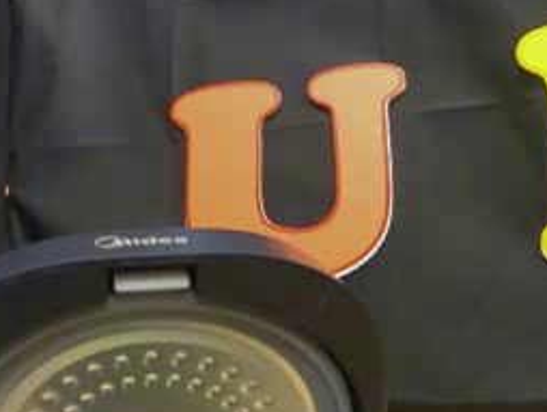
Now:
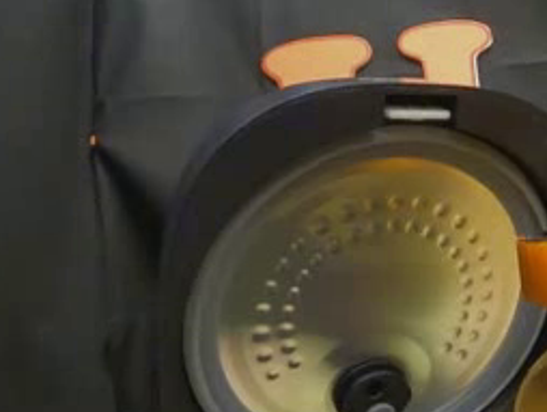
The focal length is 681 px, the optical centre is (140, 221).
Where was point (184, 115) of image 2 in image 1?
[93, 165]
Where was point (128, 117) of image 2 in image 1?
[39, 167]
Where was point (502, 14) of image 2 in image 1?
[419, 54]
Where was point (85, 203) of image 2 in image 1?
[3, 250]
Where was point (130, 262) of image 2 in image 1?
hidden
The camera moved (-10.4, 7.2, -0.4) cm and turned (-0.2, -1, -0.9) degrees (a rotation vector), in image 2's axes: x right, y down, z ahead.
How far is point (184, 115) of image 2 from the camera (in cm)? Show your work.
Same point in image 1: (93, 165)
Lens distortion: too large to triangulate
Depth ≈ 93.2 cm
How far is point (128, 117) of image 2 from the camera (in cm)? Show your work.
Same point in image 1: (39, 167)
Lens distortion: too large to triangulate
Depth ≈ 96.9 cm
